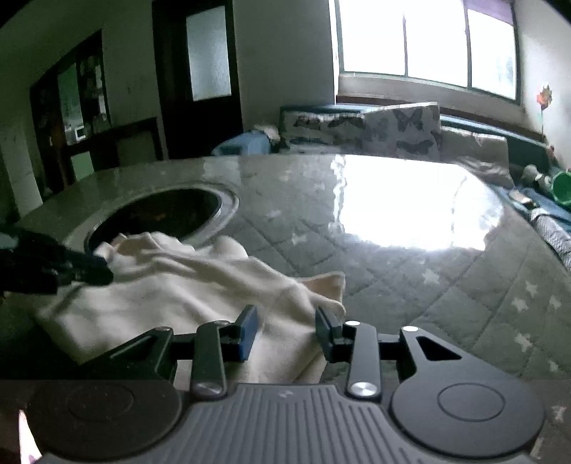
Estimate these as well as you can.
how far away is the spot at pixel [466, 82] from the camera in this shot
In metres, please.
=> 1.738 metres
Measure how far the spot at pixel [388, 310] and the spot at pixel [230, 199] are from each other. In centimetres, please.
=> 29.3 centimetres
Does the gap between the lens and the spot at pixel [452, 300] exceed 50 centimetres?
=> no
